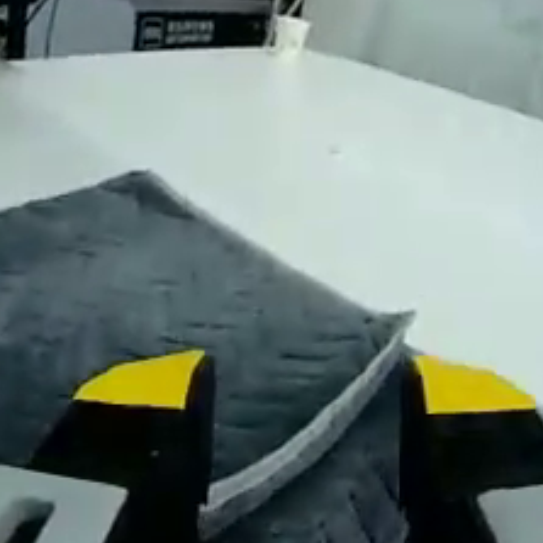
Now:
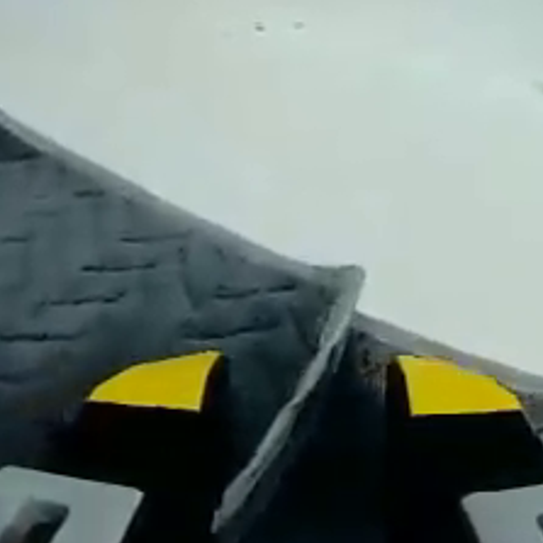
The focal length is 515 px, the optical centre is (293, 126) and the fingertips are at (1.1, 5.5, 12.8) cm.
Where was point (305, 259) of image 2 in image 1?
[375, 308]
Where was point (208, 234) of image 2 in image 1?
[314, 287]
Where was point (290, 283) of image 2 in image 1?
[362, 323]
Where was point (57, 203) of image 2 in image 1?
[210, 250]
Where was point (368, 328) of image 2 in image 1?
[410, 352]
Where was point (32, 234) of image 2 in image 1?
[193, 267]
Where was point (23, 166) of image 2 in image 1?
[181, 222]
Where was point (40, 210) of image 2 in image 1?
[197, 253]
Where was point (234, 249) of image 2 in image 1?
[333, 297]
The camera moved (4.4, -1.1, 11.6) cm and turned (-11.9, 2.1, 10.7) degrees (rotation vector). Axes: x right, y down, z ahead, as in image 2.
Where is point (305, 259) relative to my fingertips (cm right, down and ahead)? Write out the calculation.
In image 1: (375, 308)
Lens distortion: too large to triangulate
Depth: about 18.2 cm
Right of the camera = (x - centre x) * depth / focal length = (305 - 293) * 18.2 / 515 = 0.4 cm
Down from the camera = (y - centre y) * depth / focal length = (259 - 126) * 18.2 / 515 = 4.7 cm
Offset = (right, down, depth) - fingertips = (0.4, 4.7, 18.2) - (1.1, 5.5, 12.8) = (-0.7, -0.8, 5.4) cm
Between the fingers? no
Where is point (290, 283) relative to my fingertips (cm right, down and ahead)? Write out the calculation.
In image 1: (362, 323)
Lens distortion: too large to triangulate
Depth: about 15.9 cm
Right of the camera: about -0.1 cm
Down from the camera: about 5.0 cm
Offset = (right, down, depth) - fingertips = (-0.1, 5.0, 15.9) - (1.1, 5.5, 12.8) = (-1.2, -0.5, 3.1) cm
Between the fingers? no
